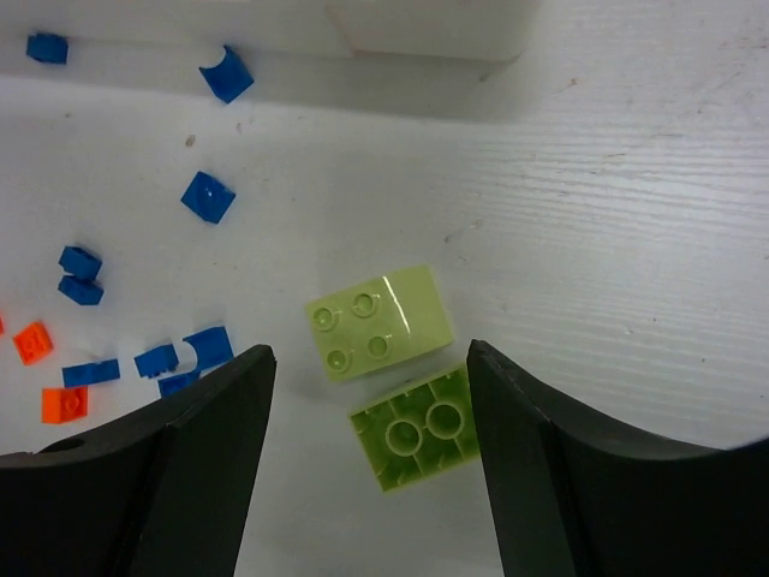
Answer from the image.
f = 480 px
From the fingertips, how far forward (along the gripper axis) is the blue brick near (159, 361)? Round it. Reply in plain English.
3 centimetres or so.

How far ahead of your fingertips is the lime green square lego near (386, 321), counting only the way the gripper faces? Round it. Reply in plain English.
I'd say 2 centimetres.

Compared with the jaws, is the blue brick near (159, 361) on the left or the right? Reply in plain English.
The blue brick near (159, 361)? left.

